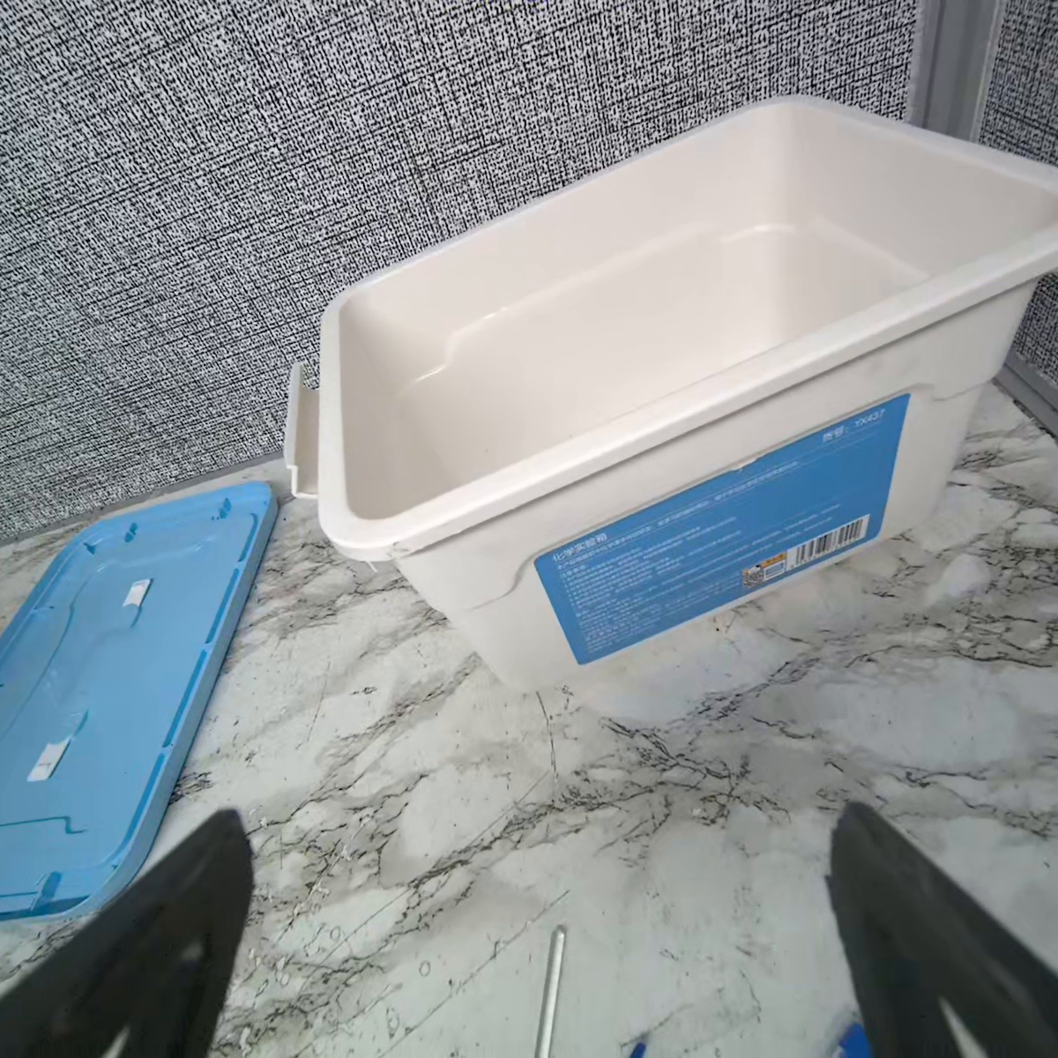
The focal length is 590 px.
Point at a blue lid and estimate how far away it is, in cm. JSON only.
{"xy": [17, 828], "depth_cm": 39.3}
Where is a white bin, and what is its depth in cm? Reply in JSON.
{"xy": [622, 479], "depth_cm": 24.0}
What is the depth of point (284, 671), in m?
0.420
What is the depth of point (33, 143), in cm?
46.7
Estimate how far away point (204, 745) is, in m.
0.399
